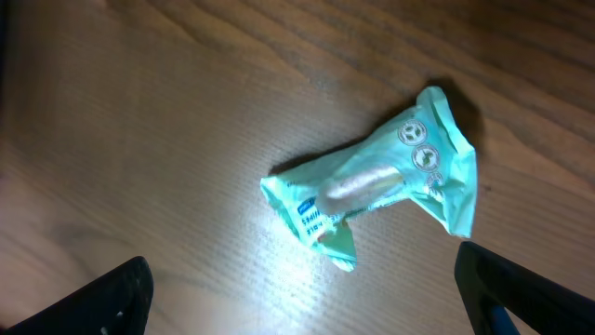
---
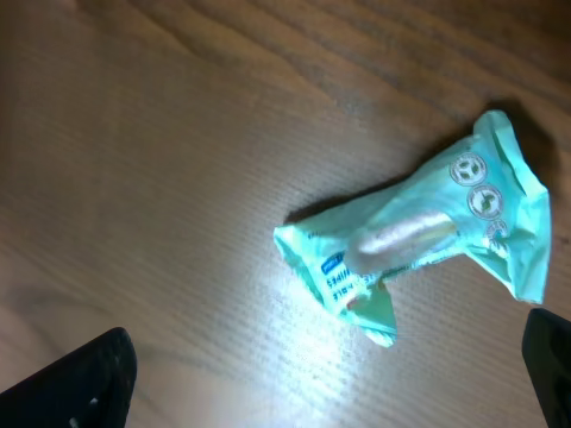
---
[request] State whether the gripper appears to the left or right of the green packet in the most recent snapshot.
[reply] left
